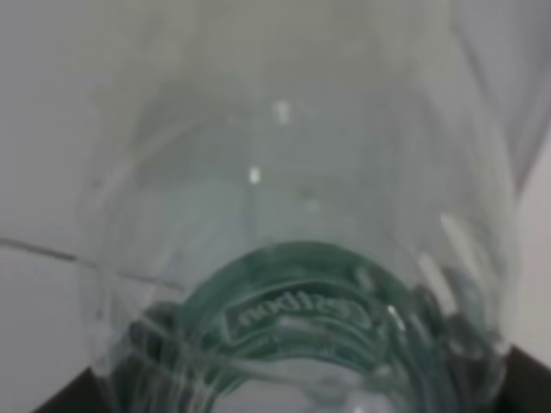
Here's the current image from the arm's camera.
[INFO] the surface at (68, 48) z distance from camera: 22 cm
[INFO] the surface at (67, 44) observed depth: 22 cm
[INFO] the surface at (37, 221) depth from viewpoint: 22 cm
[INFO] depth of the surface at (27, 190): 22 cm
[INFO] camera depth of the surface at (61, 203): 22 cm
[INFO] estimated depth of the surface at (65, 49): 22 cm
